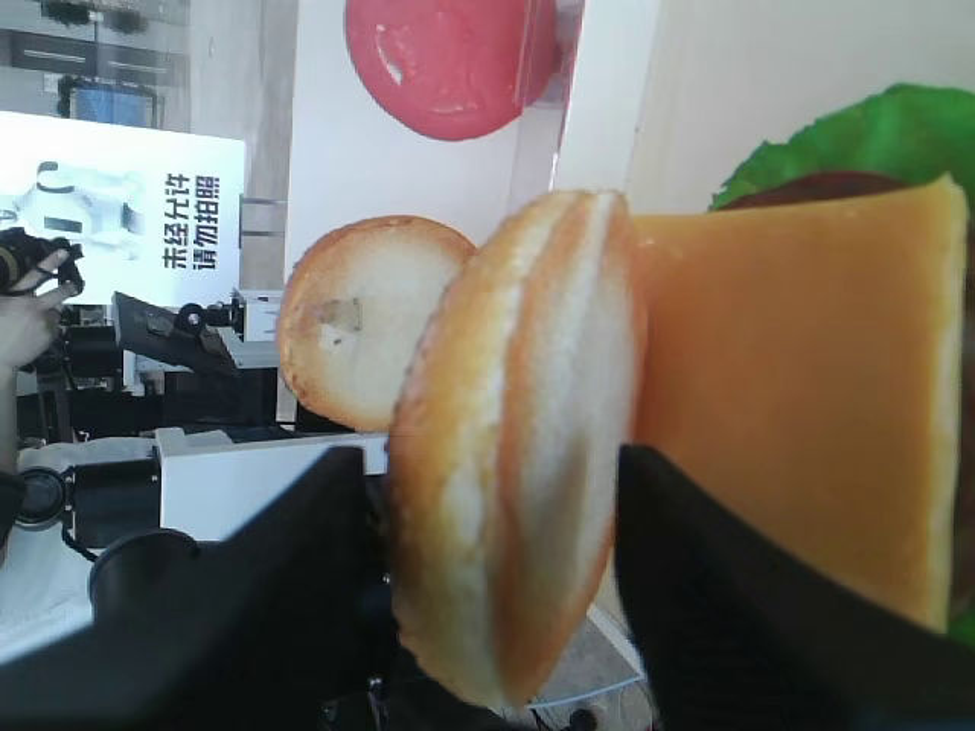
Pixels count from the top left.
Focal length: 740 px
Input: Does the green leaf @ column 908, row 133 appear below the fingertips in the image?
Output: No.
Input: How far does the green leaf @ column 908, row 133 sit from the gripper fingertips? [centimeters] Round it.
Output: 11 cm.
